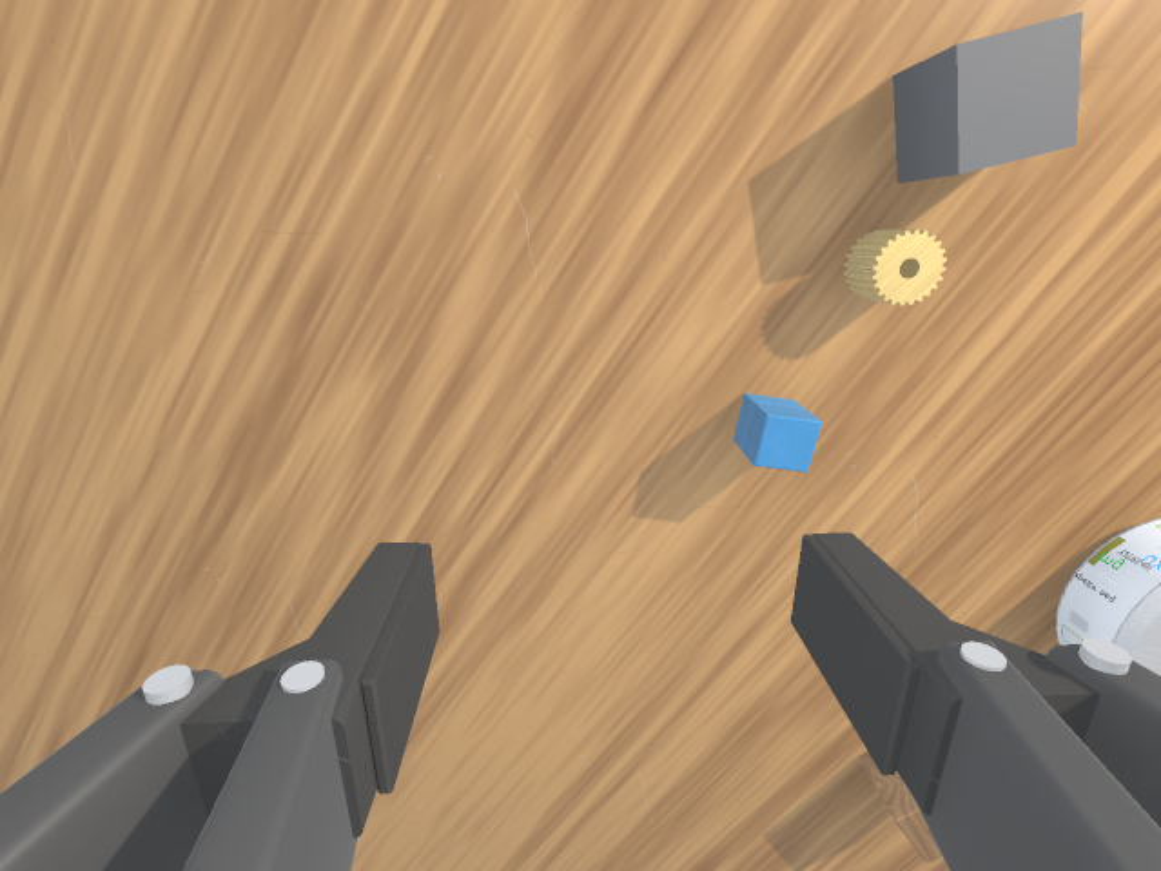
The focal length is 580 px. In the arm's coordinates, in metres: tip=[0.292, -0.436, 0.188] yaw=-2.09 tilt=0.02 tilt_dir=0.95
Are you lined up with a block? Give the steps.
Block: at (777, 432)
Where the gripper would land: (592, 398)
Gap right in the image ≈ 0.062 m
Gap up in the image ≈ -0.005 m
Image right, in the arm's axes = (cos(yaw), sin(yaw)) = (cos(-2.09), sin(-2.09)) = (-0.496, -0.868)
Image up, in the arm's axes = (-sin(yaw), cos(yaw)) = (0.868, -0.496)
Move = gap right · image right + gap up · image up = 0.062 · (-0.496, -0.868) + (-0.005) · (0.868, -0.496) = (-0.035, -0.051) m
Goal = tip + move = (0.292, -0.436) + (-0.035, -0.051) = (0.257, -0.487) m
Distance to move = √((-0.035)² + (-0.051)²) = 0.062 m
Lined up (within 0.02 m)? 0.062 ≥ 0.02, so no
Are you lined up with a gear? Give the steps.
Gear: at (884, 260)
Where the gripper would land: (592, 398)
Gap right in the image ≈ 0.093 m
Gap up in the image ≈ 0.051 m
Image right, in the arm's axes = (cos(yaw), sin(yaw)) = (cos(-2.09), sin(-2.09)) = (-0.496, -0.868)
Image up, in the arm's axes = (-sin(yaw), cos(yaw)) = (0.868, -0.496)
Move = gap right · image right + gap up · image up = 0.093 · (-0.496, -0.868) + 0.051 · (0.868, -0.496) = (-0.002, -0.106) m
Goal = tip + move = (0.292, -0.436) + (-0.002, -0.106) = (0.290, -0.542) m
Distance to move = √((-0.002)² + (-0.106)²) = 0.106 m
Lined up (within 0.02 m)? 0.106 ≥ 0.02, so no
